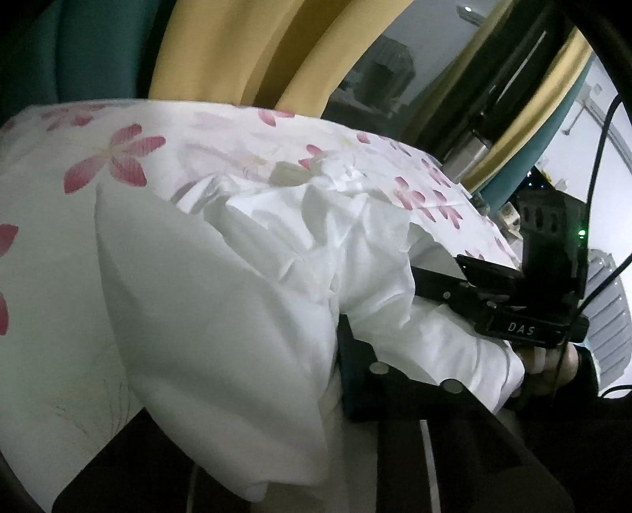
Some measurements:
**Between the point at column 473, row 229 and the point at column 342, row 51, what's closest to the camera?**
That would be the point at column 342, row 51.

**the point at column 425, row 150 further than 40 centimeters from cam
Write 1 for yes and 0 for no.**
1

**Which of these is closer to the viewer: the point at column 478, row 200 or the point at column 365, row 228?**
The point at column 365, row 228 is closer to the camera.

